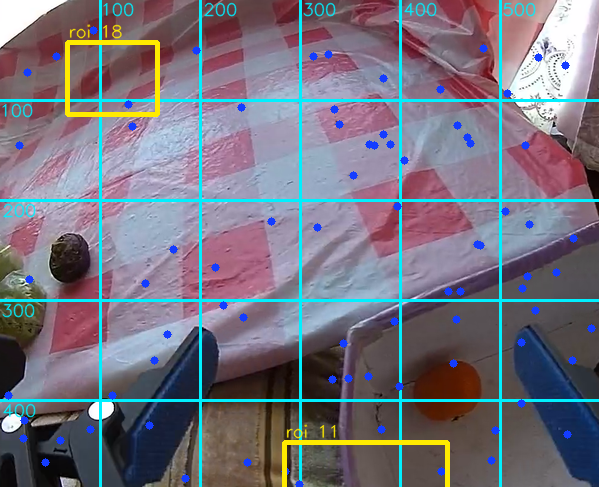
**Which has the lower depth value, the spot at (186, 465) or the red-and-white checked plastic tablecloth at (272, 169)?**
spot at (186, 465)

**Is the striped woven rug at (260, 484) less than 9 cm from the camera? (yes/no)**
no

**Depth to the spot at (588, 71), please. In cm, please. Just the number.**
70.9

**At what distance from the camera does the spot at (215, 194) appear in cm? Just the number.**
25.9

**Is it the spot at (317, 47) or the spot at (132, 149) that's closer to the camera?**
spot at (132, 149)

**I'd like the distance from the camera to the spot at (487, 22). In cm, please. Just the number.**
27.9

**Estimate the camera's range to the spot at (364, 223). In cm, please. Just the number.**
21.0

